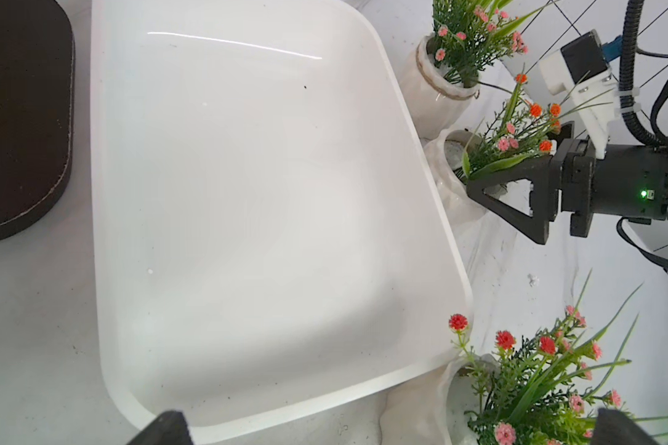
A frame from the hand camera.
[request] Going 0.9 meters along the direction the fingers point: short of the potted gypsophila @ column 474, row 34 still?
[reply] No.
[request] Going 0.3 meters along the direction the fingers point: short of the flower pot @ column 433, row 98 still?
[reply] Yes.
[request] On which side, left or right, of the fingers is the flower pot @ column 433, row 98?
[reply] right
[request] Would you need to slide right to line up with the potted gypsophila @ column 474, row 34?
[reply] Yes.
